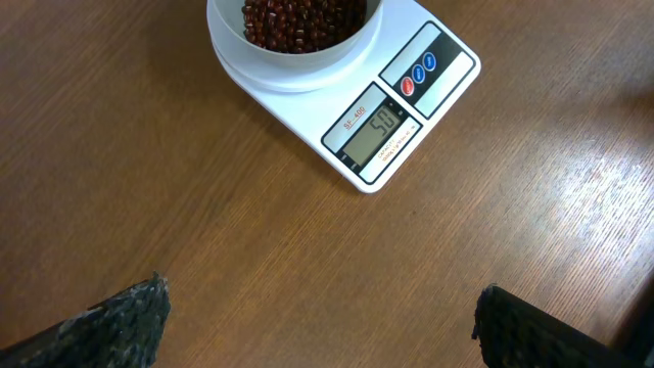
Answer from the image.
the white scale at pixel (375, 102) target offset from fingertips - right: 4.0 centimeters, up: 1.2 centimeters, forward: 20.6 centimeters
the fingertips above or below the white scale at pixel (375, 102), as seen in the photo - below
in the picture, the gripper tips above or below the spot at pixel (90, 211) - below
